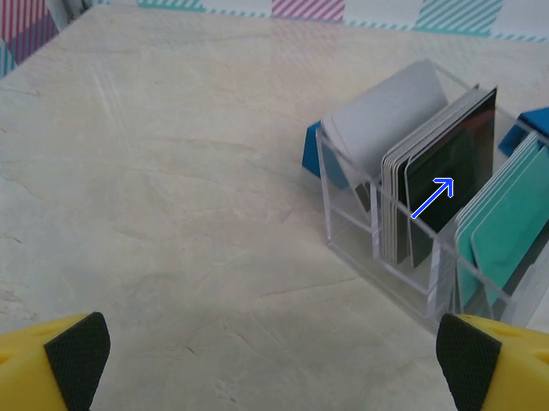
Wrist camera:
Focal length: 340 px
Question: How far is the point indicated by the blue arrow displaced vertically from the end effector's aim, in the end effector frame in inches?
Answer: You need 0.6 inches up.

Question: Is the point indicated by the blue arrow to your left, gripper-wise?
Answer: nope

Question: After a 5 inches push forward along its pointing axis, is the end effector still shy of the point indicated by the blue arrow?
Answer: nope

